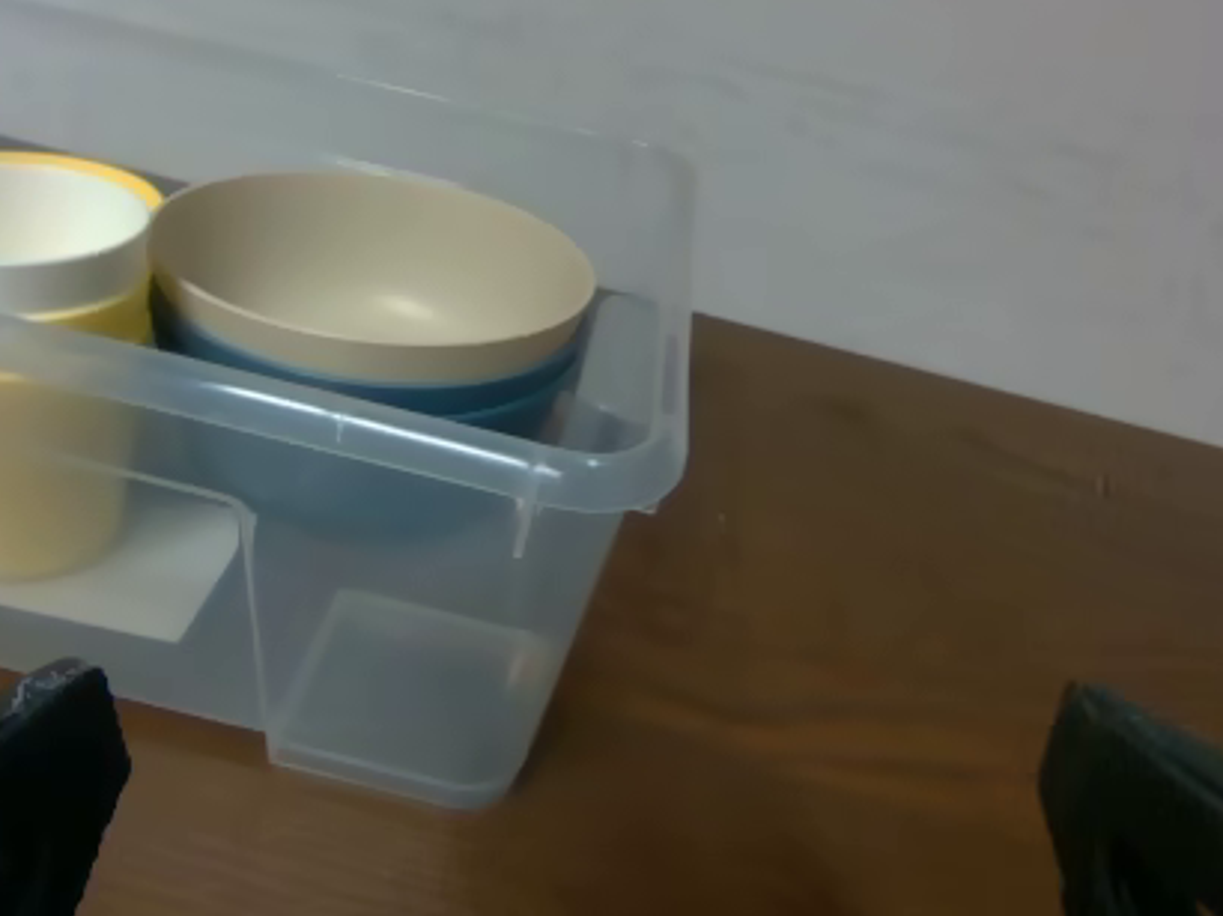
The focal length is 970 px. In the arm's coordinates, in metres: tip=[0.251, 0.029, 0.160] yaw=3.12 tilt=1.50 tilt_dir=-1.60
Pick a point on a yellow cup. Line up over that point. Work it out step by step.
Yellow cup: pixel (16, 446)
Where the gripper would land: below the picture
Gap right in the picture ~ -0.122 m
Gap up in the picture ~ 0.123 m
Picture right, in the arm's axes = (cos(yaw), sin(yaw)) = (cos(3.12), sin(3.12)) = (-1.000, 0.022)
Picture up, in the arm's axes = (-sin(yaw), cos(yaw)) = (-0.022, -1.000)
Move = gap right * picture right + gap up * picture up = -0.122 * (-1.000, 0.022) + 0.123 * (-0.022, -1.000) = (0.119, -0.126) m
Goal = tip + move = (0.251, 0.029) + (0.119, -0.126) = (0.370, -0.097) m
Distance to move = sqrt(0.119**2 + (-0.126)**2) = 0.173 m
Lined up before the move (within 0.02 m)? 0.173 >= 0.02, so no
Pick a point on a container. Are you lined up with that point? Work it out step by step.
Container: pixel (332, 595)
Where the gripper would land: below the picture
Gap right in the picture ~ -0.046 m
Gap up in the picture ~ 0.116 m
Picture right, in the arm's axes = (cos(yaw), sin(yaw)) = (cos(3.12), sin(3.12)) = (-1.000, 0.022)
Picture up, in the arm's axes = (-sin(yaw), cos(yaw)) = (-0.022, -1.000)
Move = gap right * picture right + gap up * picture up = -0.046 * (-1.000, 0.022) + 0.116 * (-0.022, -1.000) = (0.043, -0.117) m
Goal = tip + move = (0.251, 0.029) + (0.043, -0.117) = (0.294, -0.088) m
Distance to move = sqrt(0.043**2 + (-0.117)**2) = 0.125 m
Lined up (within 0.02 m)? 0.125 >= 0.02, so no
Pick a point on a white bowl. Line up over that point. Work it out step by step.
White bowl: pixel (374, 278)
Where the gripper would land: below the picture
Gap right in the picture ~ -0.073 m
Gap up in the picture ~ 0.322 m
Picture right, in the arm's axes = (cos(yaw), sin(yaw)) = (cos(3.12), sin(3.12)) = (-1.000, 0.022)
Picture up, in the arm's axes = (-sin(yaw), cos(yaw)) = (-0.022, -1.000)
Move = gap right * picture right + gap up * picture up = -0.073 * (-1.000, 0.022) + 0.322 * (-0.022, -1.000) = (0.066, -0.324) m
Goal = tip + move = (0.251, 0.029) + (0.066, -0.324) = (0.317, -0.295) m
Distance to move = sqrt(0.066**2 + (-0.324)**2) = 0.331 m
Lined up before the move (within 0.02 m)? 0.331 >= 0.02, so no
